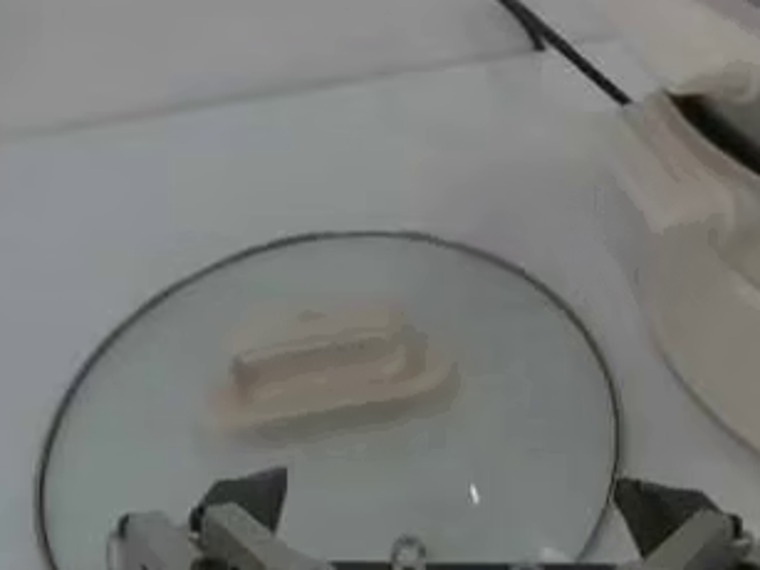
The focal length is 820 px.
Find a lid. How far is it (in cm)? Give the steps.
Pixel: (370, 360)
Endpoints: (42, 455), (608, 372)
Span in pixels = √((608 - 42)² + (455 - 372)²) = 572 px
Real span ≈ 28.4 cm
Distance = focal length × real span / span in pixels = 820 × 28.4 / 572 = 40.7 cm
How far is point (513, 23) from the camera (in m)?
0.651
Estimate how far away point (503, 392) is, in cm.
40.9
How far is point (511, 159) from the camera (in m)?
0.560
